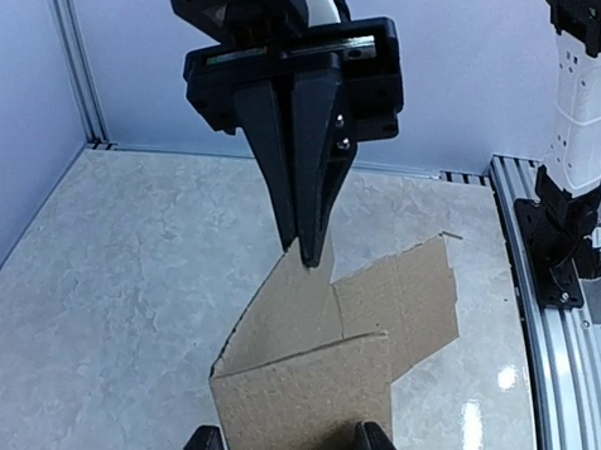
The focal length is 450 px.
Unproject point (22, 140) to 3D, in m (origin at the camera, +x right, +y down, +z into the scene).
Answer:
(-0.427, -0.130, 0.586)

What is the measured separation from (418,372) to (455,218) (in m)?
0.256

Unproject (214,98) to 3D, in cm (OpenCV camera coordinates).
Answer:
(-4.0, -5.8, 19.8)

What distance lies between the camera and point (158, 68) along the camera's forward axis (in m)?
0.689

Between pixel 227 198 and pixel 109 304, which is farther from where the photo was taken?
pixel 227 198

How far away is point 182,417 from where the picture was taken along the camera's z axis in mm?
417

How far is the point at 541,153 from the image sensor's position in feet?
2.336

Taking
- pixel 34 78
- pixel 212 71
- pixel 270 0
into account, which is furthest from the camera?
pixel 34 78

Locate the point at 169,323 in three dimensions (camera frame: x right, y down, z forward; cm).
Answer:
(-15.2, 11.5, 49.7)

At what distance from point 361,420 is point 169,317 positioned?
446 mm

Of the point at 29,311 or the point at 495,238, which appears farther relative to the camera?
the point at 495,238

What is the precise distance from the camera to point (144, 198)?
64.5 cm

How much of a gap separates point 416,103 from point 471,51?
127 mm

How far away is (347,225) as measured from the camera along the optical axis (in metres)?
0.613

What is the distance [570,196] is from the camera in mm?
448

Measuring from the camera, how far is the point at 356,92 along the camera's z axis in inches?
7.75

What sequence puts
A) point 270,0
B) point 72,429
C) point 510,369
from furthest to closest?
1. point 510,369
2. point 72,429
3. point 270,0

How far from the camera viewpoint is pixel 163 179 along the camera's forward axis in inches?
26.57

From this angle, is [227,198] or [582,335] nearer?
[582,335]

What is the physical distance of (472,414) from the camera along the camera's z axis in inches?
16.54

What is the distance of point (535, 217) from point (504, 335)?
21.7 centimetres

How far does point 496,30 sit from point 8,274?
791 mm

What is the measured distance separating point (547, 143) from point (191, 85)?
704 mm
